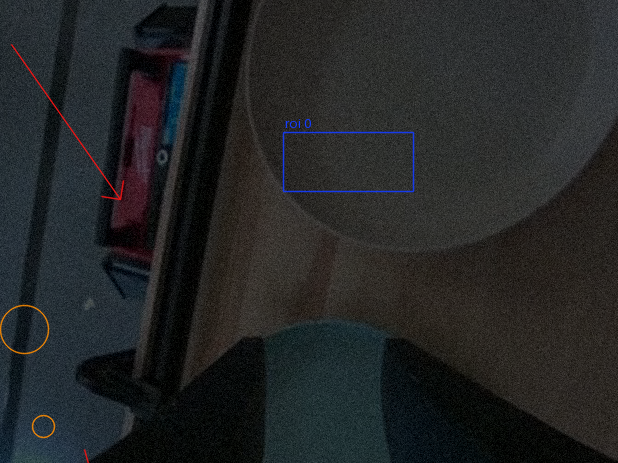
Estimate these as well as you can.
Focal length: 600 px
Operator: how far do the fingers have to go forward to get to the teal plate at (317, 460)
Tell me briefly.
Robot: Something like 8 inches.
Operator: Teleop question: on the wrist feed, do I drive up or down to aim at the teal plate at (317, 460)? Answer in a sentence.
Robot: Head down to aim at the teal plate at (317, 460).
